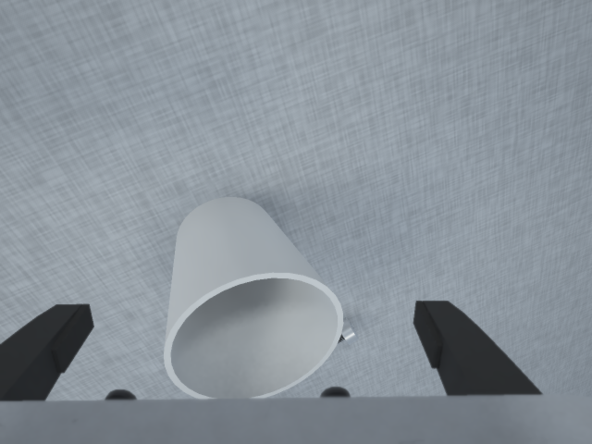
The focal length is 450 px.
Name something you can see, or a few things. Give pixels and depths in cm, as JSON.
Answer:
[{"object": "cup", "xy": [247, 318], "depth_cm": 27.0}]

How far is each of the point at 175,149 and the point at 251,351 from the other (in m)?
0.119

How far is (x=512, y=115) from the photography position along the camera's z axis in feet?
0.968

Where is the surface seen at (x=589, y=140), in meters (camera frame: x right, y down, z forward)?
(0.214, -0.060, 0.329)

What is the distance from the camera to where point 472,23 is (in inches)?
9.86

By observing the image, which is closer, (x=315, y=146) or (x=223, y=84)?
(x=223, y=84)

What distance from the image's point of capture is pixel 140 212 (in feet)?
0.830

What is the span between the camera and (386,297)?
1.176 ft

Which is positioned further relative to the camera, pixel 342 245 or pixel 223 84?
pixel 342 245

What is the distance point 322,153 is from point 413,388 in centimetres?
29.1

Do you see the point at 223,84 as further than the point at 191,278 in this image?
Yes

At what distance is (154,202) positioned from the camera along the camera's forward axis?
252mm

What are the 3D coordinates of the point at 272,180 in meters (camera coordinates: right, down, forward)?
(-0.014, -0.024, 0.268)

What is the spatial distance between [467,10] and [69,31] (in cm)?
20.0

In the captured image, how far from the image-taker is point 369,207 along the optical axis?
302 millimetres

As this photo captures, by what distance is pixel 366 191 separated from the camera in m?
0.294

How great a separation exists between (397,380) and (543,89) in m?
0.283

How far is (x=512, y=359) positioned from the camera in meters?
0.478
